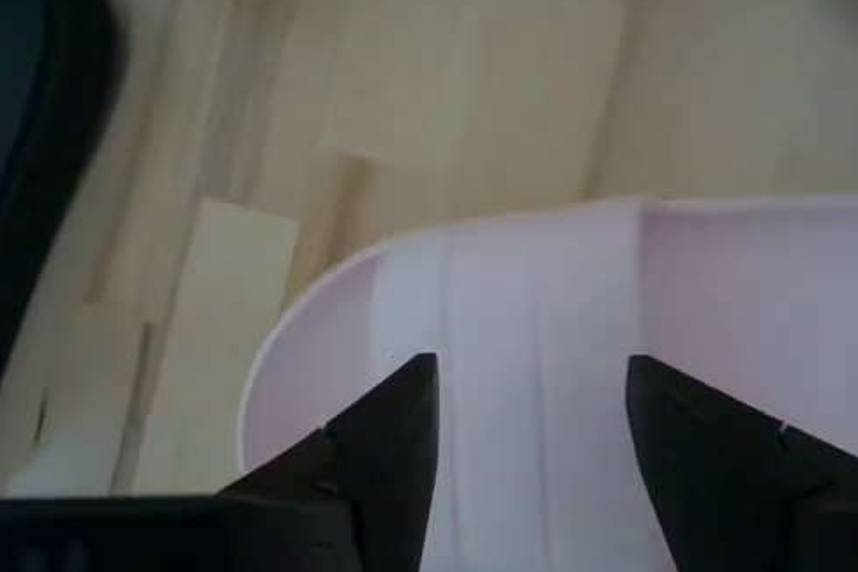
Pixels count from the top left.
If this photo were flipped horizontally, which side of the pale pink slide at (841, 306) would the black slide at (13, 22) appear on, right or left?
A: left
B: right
B
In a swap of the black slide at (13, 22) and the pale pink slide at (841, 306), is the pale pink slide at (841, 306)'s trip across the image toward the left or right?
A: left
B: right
A
